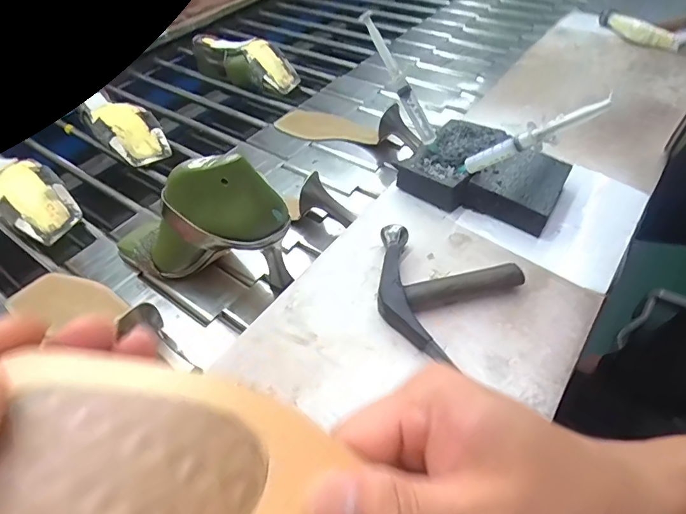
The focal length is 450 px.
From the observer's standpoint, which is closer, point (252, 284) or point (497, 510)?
point (497, 510)

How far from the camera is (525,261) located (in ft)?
1.44

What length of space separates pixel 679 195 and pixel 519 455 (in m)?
0.67

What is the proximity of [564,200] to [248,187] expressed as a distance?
0.34 meters

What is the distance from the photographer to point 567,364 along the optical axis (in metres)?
0.37

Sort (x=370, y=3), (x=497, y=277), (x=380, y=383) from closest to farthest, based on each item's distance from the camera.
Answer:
(x=380, y=383), (x=497, y=277), (x=370, y=3)

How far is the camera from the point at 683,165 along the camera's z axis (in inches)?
23.32

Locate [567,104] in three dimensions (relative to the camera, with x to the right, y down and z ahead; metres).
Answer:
(0.337, -0.229, 0.679)

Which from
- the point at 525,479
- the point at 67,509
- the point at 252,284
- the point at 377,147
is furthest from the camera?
the point at 377,147

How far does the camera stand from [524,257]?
1.465 ft

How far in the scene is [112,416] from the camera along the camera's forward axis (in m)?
0.15

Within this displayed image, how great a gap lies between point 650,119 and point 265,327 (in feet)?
1.80

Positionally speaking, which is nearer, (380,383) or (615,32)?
(380,383)

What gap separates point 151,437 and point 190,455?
0.045 feet

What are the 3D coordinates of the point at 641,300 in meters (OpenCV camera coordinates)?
(0.791, 0.116, 1.204)

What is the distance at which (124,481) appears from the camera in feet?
0.45

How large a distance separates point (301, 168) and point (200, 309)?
27.0 cm

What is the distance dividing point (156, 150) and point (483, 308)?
0.54 meters

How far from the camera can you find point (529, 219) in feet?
1.50

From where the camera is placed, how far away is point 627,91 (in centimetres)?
65.5

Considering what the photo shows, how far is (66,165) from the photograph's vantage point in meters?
0.73

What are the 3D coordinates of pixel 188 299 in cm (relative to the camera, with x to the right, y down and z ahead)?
(-17.8, 4.9, 52.1)
